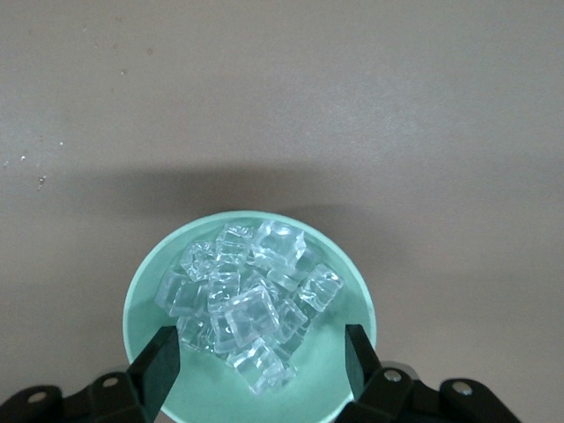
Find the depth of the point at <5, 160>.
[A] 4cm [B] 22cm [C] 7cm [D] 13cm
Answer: B
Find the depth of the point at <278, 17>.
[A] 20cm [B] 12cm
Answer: A
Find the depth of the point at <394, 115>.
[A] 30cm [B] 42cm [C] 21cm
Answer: C
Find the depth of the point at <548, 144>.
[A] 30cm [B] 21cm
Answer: B
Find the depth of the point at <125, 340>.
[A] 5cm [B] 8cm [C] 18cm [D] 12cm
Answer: C
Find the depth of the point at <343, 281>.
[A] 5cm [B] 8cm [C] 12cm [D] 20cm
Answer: D
